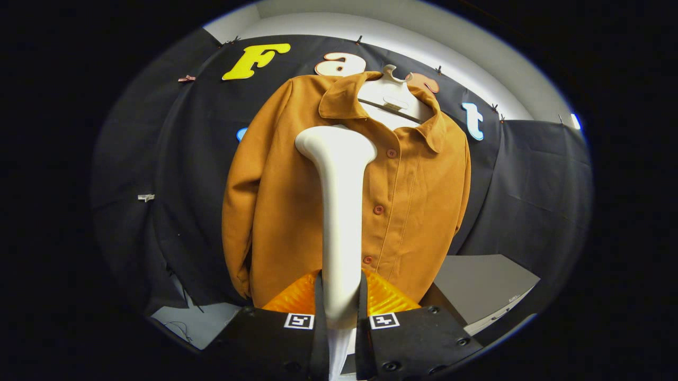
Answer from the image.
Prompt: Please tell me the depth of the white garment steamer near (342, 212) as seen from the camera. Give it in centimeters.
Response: Roughly 12.1 cm.

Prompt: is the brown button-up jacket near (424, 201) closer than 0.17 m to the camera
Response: Nope.

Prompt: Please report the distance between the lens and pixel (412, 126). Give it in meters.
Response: The camera is 0.257 m from pixel (412, 126).

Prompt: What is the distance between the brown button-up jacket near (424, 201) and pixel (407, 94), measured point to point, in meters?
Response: Straight line: 0.241 m.

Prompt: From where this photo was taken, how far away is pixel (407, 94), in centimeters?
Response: Roughly 26.6 cm.

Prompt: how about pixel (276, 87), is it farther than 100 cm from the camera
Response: Nope.

